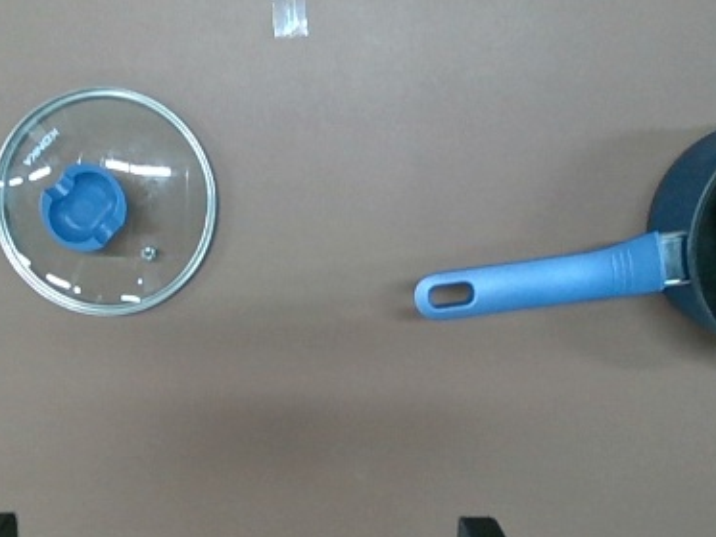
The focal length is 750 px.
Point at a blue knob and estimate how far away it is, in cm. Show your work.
Position in the image: (83, 208)
Edge pixels: (54, 238), (113, 178)
Apparent span = √((113 − 54)² + (238 − 178)²) = 84 px
Actual span ≈ 5.9 cm
Distance from the camera = focal length × actual span / apparent span = 750 × 5.9 / 84 = 52.7 cm
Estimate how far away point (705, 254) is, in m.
0.520
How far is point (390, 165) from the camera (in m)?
0.544
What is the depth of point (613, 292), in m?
0.456
